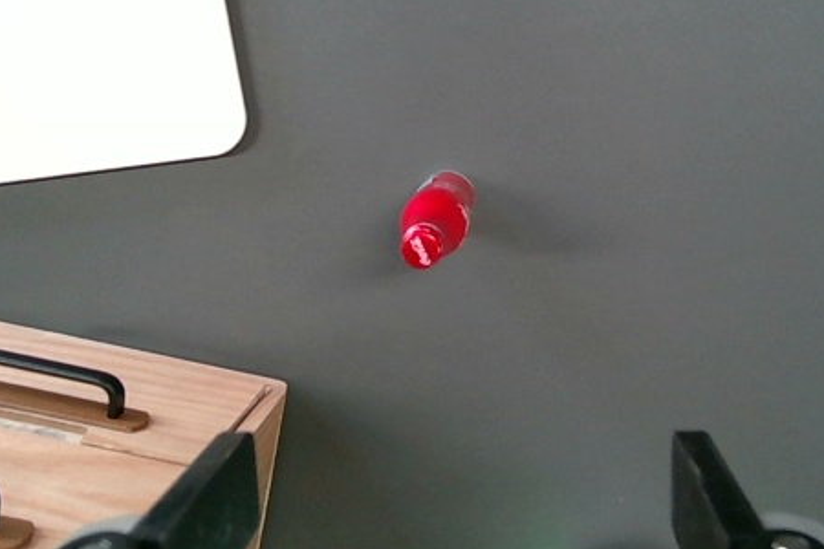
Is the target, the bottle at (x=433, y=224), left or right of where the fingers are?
left

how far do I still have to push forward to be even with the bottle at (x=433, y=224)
33.7 cm

